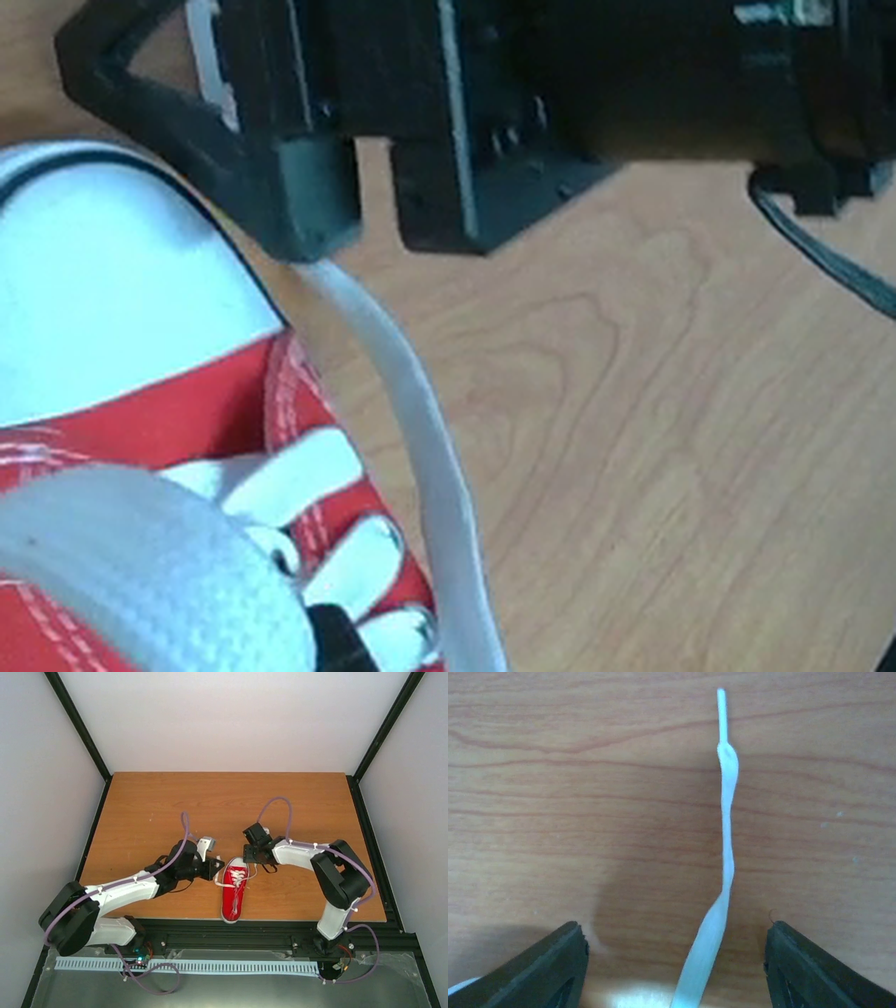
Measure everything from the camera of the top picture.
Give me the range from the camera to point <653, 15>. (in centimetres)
16.2

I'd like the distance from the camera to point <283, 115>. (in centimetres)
16.8

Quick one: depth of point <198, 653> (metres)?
0.075

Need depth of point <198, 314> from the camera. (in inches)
7.6

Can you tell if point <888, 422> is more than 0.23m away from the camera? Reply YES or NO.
YES

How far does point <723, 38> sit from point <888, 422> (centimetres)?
30.0

